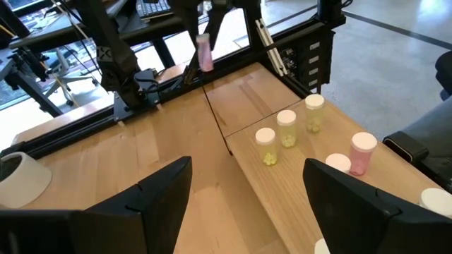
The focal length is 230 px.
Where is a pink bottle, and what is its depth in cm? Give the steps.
Position in the image: (205, 53)
Edges: (201, 34), (206, 71)
Apparent size = √((206 − 201)² + (71 − 34)²) = 37 px
Physical size ≈ 7.1 cm
Depth = focal length × physical size ÷ apparent size = 230 × 7.1 ÷ 37 = 44.1 cm
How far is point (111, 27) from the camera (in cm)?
47.7
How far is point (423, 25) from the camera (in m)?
2.059
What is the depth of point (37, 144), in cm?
61.6
